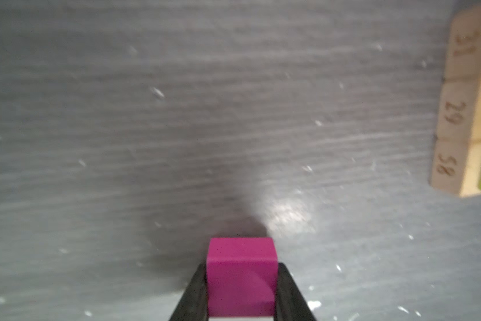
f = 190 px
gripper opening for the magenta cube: 2.9cm.
